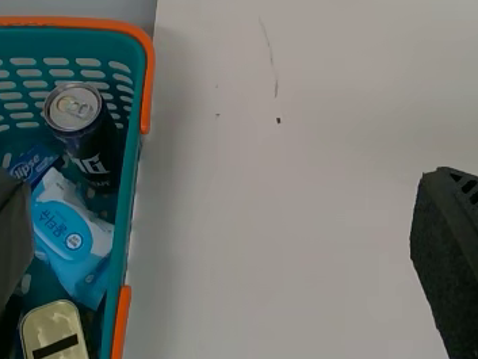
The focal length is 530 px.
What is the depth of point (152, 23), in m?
0.704
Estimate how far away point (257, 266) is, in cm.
44.0
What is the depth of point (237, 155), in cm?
48.6
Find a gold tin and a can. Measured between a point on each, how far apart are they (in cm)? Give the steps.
Gold tin: at (57, 358), depth ≈ 48.9 cm
Can: at (83, 133), depth ≈ 48.7 cm
Difference across the image ≈ 21.1 cm
Depth difference = 48.9 − 48.7 = 0.2 cm
Distance = √(difference across the image² + depth difference²) = √(21.1² + 0.2²) = 21.1 cm
